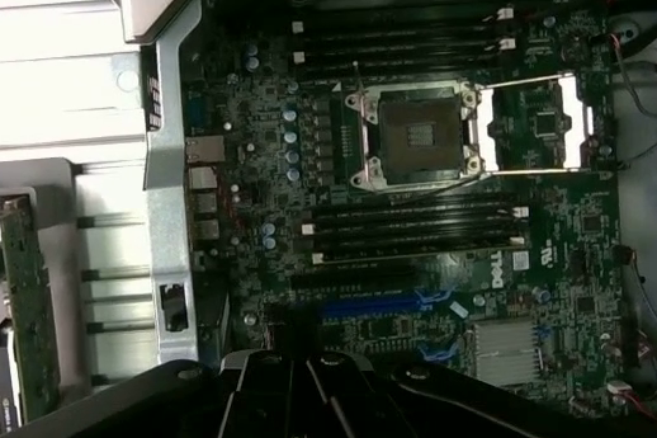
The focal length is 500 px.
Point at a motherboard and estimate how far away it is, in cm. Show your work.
Position in the image: (400, 179)
Edges: (396, 9), (408, 354)
Apparent size = √((408 − 396)² + (354 − 9)²) = 345 px
True size ≈ 24.5 cm
Distance from the camera = focal length × true size / apparent size = 500 × 24.5 / 345 = 35.5 cm
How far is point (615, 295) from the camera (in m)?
0.36
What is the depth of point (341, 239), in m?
0.35
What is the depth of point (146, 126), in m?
0.22
